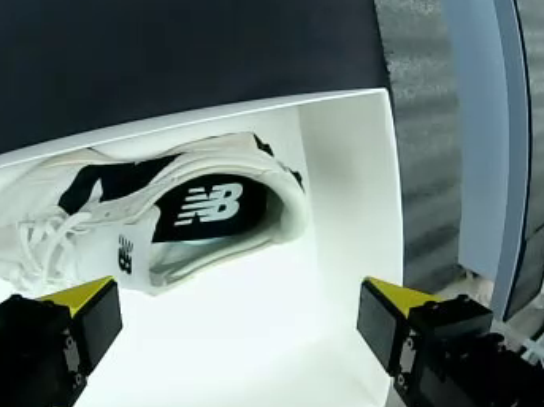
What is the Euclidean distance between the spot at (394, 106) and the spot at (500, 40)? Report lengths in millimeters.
~387 millimeters
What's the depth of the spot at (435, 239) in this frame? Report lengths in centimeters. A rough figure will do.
43 centimeters, roughly.
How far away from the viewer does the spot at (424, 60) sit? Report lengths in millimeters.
Approximately 359 millimeters.
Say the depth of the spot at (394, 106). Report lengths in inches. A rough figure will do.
Roughly 14 inches from the viewpoint.
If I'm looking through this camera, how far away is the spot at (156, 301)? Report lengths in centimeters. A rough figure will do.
It's 32 centimeters away.
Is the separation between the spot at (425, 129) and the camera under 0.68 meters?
Yes
